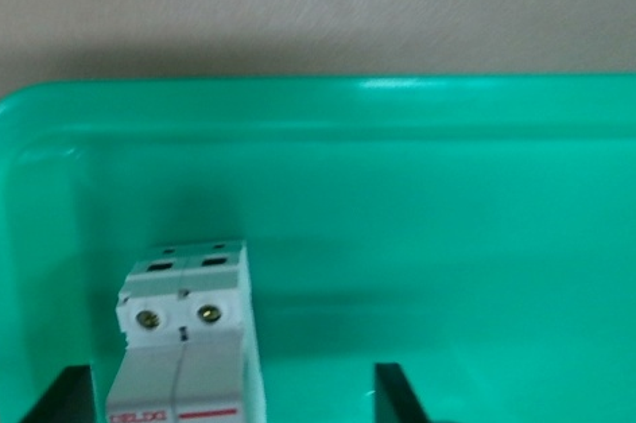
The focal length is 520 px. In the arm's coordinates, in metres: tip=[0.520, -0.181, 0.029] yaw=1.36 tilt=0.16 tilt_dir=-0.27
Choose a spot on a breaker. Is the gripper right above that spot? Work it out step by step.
Breaker: at (185, 407)
Spot straight below the gripper: (232, 377)
Offset right in the picture ≈ -0.009 m
Offset up in the picture ≈ 0.014 m (measured in the arm's xy plane; from this camera angle, the point appears below the landing spot)
Picture right, in the arm's axes = (cos(yaw), sin(yaw)) = (cos(1.36), sin(1.36)) = (0.209, 0.978)
Picture up, in the arm's axes = (-sin(yaw), cos(yaw)) = (-0.978, 0.209)
Move = offset right × picture right + offset up × picture up = -0.009 × (0.209, 0.978) + 0.014 × (-0.978, 0.209) = (-0.016, -0.006) m
Goal = tip + move = (0.520, -0.181) + (-0.016, -0.006) = (0.504, -0.187) m
Length of the move = √((-0.016)² + (-0.006)²) = 0.017 m
Lined up (within 0.02 m)? 0.017 < 0.02, so yes
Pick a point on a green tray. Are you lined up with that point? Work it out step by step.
Green tray: at (487, 233)
Spot straight below the gripper: (232, 377)
Offset right in the picture ≈ 0.090 m
Offset up in the picture ≈ 0.035 m
Picture right, in the arm's axes = (cos(yaw), sin(yaw)) = (cos(1.36), sin(1.36)) = (0.209, 0.978)
Picture up, in the arm's axes = (-sin(yaw), cos(yaw)) = (-0.978, 0.209)
Move = offset right × picture right + offset up × picture up = 0.090 × (0.209, 0.978) + 0.035 × (-0.978, 0.209) = (-0.015, 0.095) m
Goal = tip + move = (0.520, -0.181) + (-0.015, 0.095) = (0.505, -0.086) m
Length of the move = √((-0.015)² + 0.095²) = 0.096 m
Lined up (within 0.02 m)? 0.096 ≥ 0.02, so no
